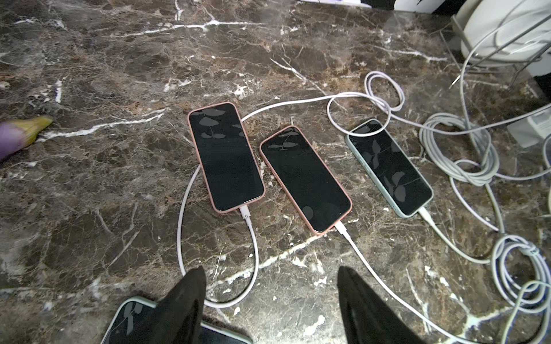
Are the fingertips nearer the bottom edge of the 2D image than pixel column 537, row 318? No
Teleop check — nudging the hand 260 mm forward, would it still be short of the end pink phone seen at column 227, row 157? No
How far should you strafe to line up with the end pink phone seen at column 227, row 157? Left: 61 mm
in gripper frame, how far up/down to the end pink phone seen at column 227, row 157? Down: 23 mm
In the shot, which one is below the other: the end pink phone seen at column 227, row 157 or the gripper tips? The gripper tips
